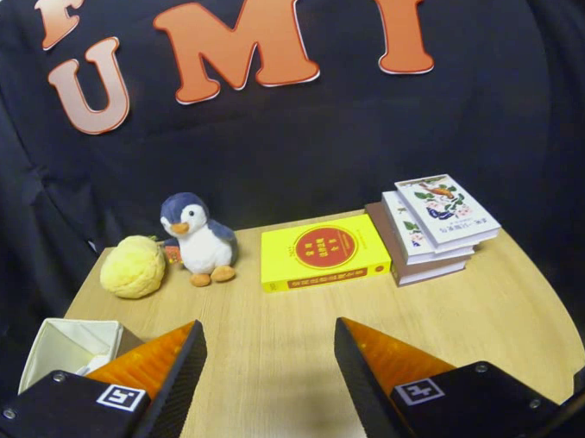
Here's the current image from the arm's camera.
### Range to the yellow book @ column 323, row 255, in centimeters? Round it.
55 centimeters

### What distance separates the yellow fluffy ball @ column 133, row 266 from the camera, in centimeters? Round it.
56 centimeters

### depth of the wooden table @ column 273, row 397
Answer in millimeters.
343 millimeters

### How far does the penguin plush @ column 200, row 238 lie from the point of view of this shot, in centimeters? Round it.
58 centimeters

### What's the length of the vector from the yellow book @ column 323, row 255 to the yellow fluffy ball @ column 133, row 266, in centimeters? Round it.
41 centimeters

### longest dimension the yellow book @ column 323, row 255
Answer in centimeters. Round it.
26 centimeters

